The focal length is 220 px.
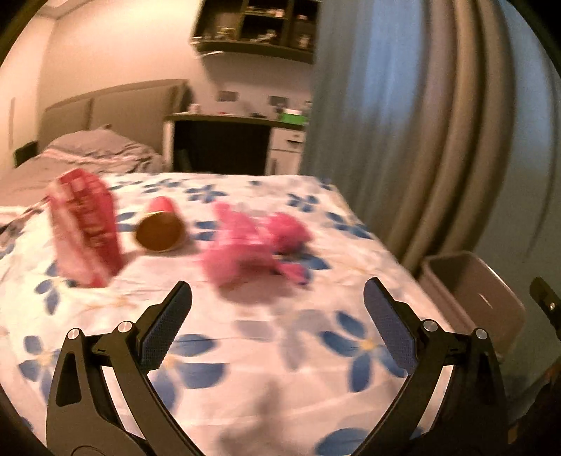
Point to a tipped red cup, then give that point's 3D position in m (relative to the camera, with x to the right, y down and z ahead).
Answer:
(161, 228), at (-0.161, 0.007, 0.265)

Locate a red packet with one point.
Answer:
[84, 228]

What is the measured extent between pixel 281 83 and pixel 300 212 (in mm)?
1708

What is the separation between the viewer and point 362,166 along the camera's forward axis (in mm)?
708

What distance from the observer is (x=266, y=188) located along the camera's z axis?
56.7 cm

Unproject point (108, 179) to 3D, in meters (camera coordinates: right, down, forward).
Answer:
(-0.516, -0.134, 0.489)

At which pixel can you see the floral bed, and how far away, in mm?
(245, 368), 160 mm

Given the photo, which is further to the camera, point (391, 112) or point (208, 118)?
point (208, 118)

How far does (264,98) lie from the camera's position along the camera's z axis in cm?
169.4

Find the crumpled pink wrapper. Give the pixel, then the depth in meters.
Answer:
(252, 246), 0.229 meters

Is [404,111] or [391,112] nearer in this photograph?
[404,111]

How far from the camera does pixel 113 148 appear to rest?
1155 mm

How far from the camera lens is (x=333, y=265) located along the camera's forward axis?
321 millimetres

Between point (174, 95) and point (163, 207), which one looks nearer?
point (163, 207)

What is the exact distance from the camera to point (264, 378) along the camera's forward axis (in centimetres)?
15.3

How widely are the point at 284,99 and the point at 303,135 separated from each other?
26.44 inches

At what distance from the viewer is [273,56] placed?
145.9cm

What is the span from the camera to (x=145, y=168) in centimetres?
112.6

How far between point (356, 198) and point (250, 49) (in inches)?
61.11

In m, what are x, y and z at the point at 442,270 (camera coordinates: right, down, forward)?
(0.322, 0.093, 0.320)

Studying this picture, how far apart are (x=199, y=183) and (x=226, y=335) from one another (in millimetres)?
439
